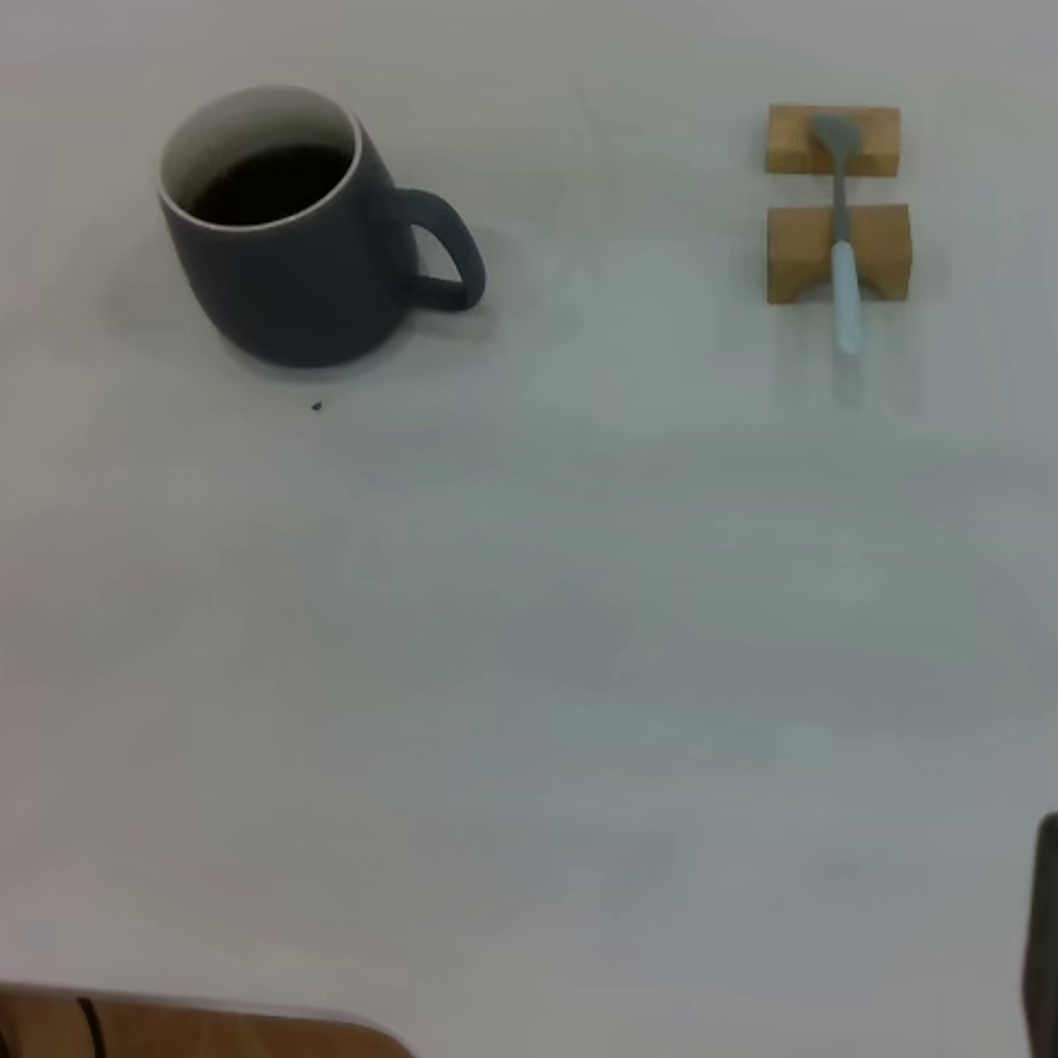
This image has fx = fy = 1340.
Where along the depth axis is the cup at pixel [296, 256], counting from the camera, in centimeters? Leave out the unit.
53
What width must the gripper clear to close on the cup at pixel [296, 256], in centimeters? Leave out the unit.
9
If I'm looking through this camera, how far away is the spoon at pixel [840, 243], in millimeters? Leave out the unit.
576
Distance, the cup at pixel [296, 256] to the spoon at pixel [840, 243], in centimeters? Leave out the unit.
23
